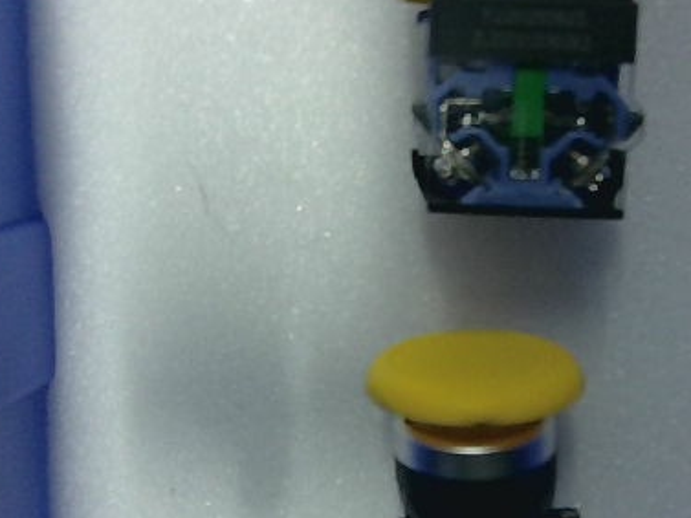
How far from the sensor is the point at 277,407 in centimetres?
17.8

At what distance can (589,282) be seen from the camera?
6.61 inches

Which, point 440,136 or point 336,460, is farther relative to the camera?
point 336,460

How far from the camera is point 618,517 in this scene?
174mm

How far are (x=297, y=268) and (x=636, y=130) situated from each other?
0.073 metres

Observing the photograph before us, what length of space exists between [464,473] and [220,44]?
3.65 inches

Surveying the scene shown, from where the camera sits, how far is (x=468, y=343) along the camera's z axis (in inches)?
6.59

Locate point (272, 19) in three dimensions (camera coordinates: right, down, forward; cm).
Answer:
(-1.4, -4.6, 16.6)

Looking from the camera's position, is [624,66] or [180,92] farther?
[180,92]

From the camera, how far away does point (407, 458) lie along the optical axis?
15.0cm

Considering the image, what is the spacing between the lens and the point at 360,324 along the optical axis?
174 mm

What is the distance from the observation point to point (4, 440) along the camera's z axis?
0.535ft

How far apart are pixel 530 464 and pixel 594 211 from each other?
0.045 meters

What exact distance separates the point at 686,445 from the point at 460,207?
7.7cm

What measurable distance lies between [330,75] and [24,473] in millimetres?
98

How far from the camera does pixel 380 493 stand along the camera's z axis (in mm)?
178

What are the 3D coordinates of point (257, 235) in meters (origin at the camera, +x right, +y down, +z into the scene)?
(-0.018, -0.005, 0.173)

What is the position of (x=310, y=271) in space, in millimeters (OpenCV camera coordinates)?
(-7, 3, 173)

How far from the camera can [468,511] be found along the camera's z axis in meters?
0.144

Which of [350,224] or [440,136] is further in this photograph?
[350,224]

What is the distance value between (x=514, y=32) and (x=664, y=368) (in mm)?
79
